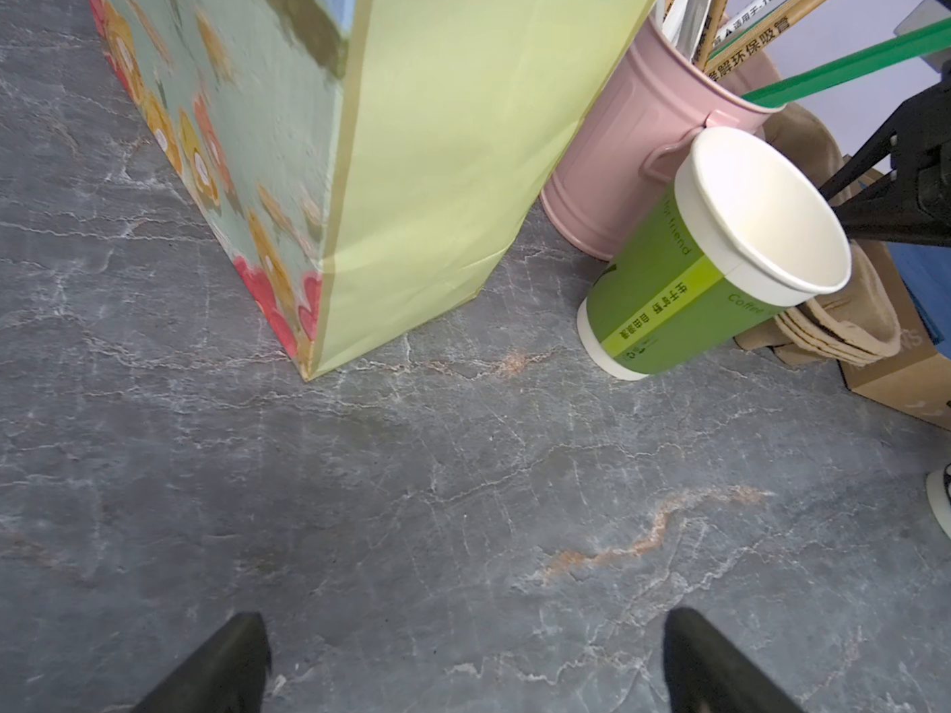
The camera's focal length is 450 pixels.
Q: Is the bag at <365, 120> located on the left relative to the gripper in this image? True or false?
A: true
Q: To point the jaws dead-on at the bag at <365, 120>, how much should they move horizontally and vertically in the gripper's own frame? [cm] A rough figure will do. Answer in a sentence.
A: In the gripper frame, pointing the fingers straight at the bag at <365, 120> calls for a shift of 2 centimeters to the left and 9 centimeters up.
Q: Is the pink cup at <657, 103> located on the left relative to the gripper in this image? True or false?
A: false
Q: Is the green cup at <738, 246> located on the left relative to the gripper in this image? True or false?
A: false
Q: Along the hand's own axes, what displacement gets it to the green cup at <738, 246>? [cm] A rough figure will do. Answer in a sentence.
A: The fingertips will meet the green cup at <738, 246> after a gripper-frame move of 11 centimeters to the right, 5 centimeters up and 12 centimeters forward.
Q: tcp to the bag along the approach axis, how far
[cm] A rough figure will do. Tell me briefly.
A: 6 centimeters or so.
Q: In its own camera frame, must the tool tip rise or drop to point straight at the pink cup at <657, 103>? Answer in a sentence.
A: Head up to aim at the pink cup at <657, 103>.
